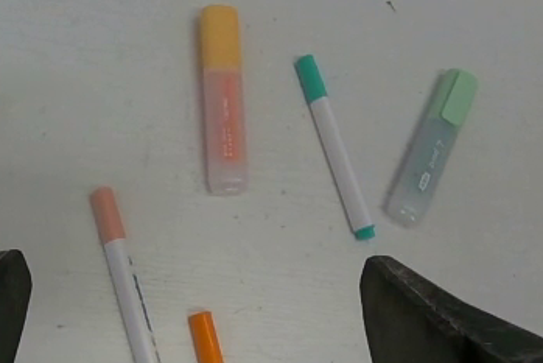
The green highlighter at pixel (434, 139) measures 2.4 cm across.
The estimated depth of the green highlighter at pixel (434, 139) from the camera is 39.2 cm.
Relative to the camera, the orange highlighter at pixel (220, 21) sits at a depth of 37.4 cm.
